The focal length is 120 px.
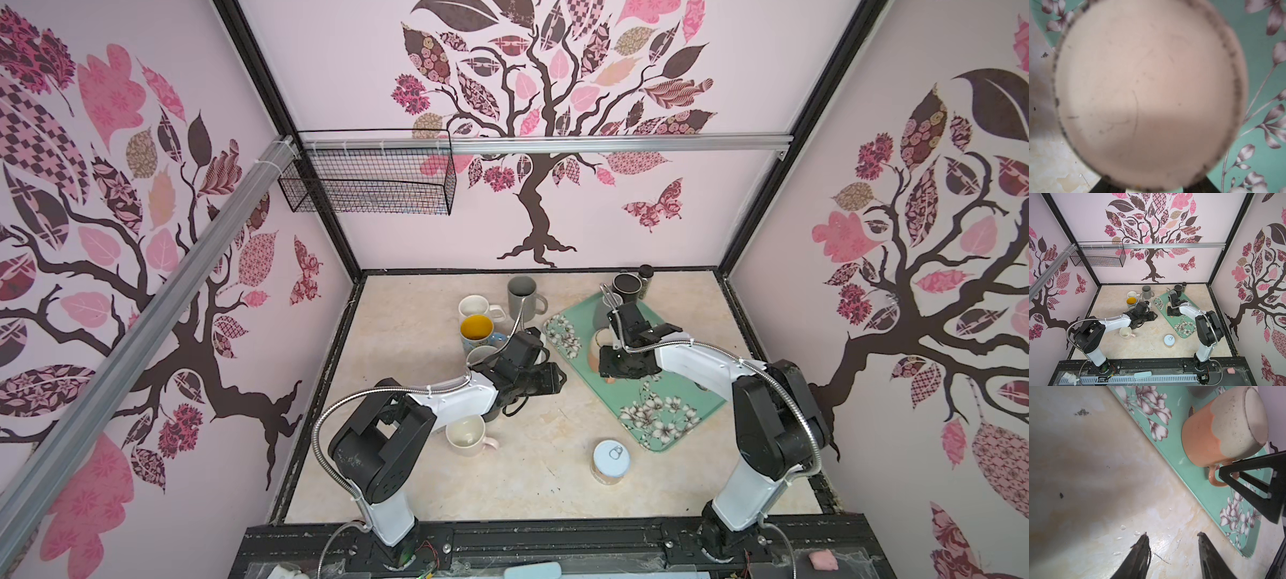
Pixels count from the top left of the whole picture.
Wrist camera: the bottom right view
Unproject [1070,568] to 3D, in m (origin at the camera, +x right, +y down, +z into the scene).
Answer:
(-0.079, 0.074, 0.126)

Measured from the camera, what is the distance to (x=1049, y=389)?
122 mm

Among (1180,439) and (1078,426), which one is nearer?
(1078,426)

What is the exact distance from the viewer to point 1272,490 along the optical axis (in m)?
0.10

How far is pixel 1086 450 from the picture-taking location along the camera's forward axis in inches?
5.26

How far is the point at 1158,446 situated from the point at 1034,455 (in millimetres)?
123

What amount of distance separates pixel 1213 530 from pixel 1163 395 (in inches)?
9.45

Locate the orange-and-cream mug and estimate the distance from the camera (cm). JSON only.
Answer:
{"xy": [1220, 427], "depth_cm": 13.1}

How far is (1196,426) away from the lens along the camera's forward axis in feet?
0.53

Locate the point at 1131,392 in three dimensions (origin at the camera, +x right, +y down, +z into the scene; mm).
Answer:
(-33, -111, 153)

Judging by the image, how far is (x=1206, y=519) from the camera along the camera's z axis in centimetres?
21.3

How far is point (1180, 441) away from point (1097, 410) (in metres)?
0.12

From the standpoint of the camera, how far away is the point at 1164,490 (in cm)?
17.4

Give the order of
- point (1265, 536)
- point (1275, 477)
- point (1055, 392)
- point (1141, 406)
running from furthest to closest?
point (1265, 536), point (1141, 406), point (1055, 392), point (1275, 477)

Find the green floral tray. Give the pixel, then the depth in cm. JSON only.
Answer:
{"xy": [1193, 480], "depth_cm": 19.6}

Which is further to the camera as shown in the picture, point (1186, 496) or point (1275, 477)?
point (1186, 496)

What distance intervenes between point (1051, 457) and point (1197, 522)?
0.21 m

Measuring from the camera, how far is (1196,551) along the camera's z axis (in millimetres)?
198

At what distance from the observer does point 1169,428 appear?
178 millimetres
